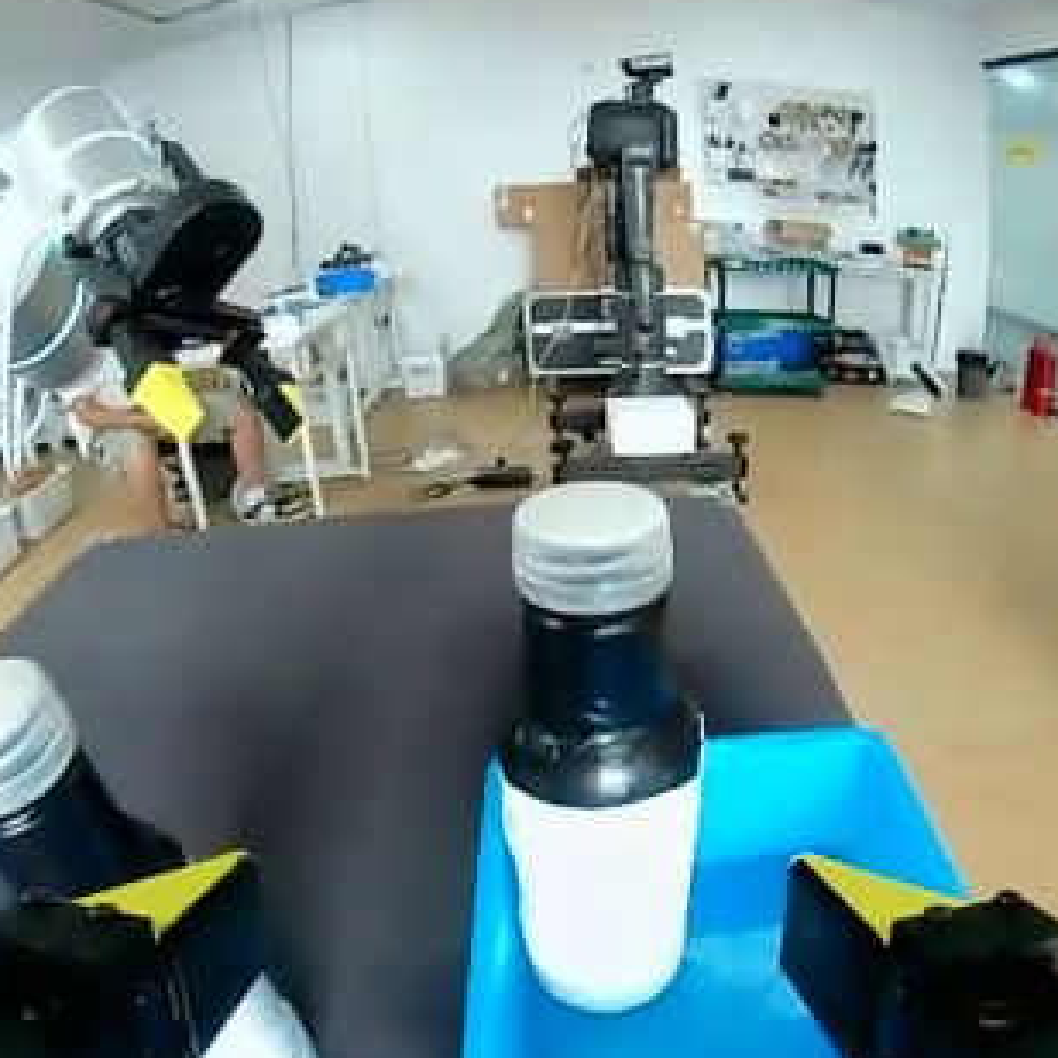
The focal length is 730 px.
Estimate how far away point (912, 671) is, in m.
1.631
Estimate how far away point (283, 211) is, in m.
3.626
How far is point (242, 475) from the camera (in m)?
2.512
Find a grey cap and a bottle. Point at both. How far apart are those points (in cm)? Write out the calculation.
Grey cap: pixel (589, 547), depth ≈ 17.0 cm
Bottle: pixel (599, 757), depth ≈ 19.3 cm
Difference in the image plane ≈ 5.4 cm
Depth difference = 19.3 - 17.0 = 2.3 cm
Straight-line distance = √(difference in the image plane² + depth difference²) = √(5.4² + 2.3²) = 5.9 cm
